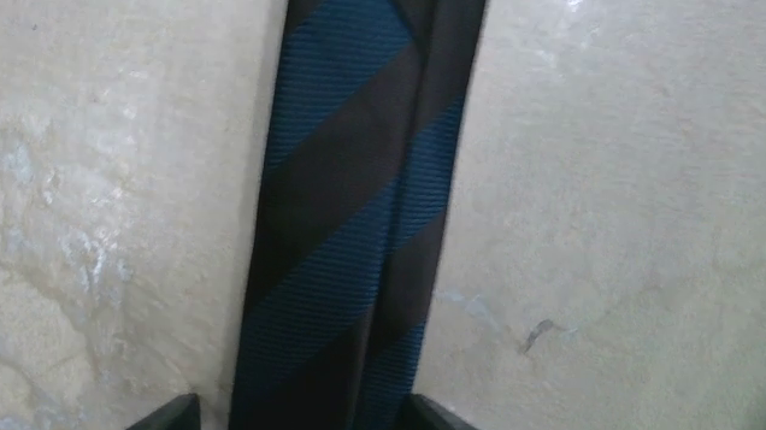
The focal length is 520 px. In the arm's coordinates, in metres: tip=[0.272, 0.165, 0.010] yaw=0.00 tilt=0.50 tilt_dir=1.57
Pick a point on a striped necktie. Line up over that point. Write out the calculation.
Striped necktie: pixel (381, 33)
Spot straight below the gripper: (302, 400)
Gap right in the image: about 0.020 m
Gap up in the image: about 0.097 m
Image right, in the arm's axes = (cos(yaw), sin(yaw)) = (cos(0.00), sin(0.00)) = (1.000, 0.000)
Image up, in the arm's axes = (-sin(yaw), cos(yaw)) = (0.000, 1.000)
Move = gap right * image right + gap up * image up = 0.020 * (1.000, 0.000) + 0.097 * (0.000, 1.000) = (0.020, 0.097) m
Target = tip + move = (0.272, 0.165) + (0.020, 0.097) = (0.292, 0.262) m
Distance to move = sqrt(0.020^2 + 0.097^2) = 0.099 m
Lined up before moving (within 0.02 m)? 0.099 >= 0.02, so no
